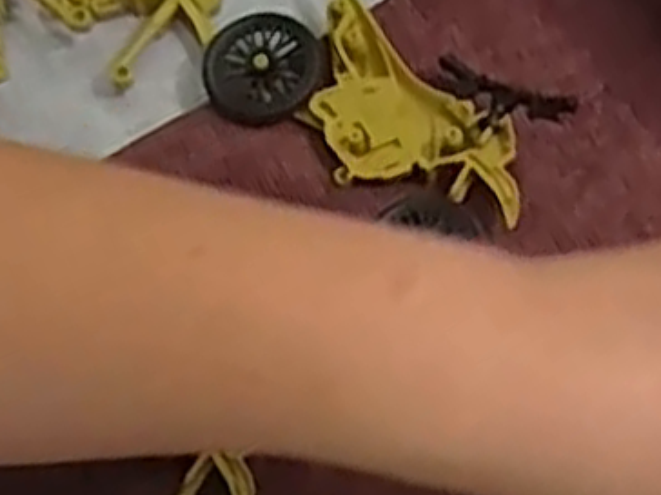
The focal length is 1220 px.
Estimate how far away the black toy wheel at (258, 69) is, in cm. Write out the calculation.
Edge pixels: (201, 67), (330, 67)
Real span ~ 4.2 cm
Span in the image = 330 - 201 = 129 px
Distance = focal length * real span / span in the image = 1220 * 4.2 / 129 = 39.7 cm
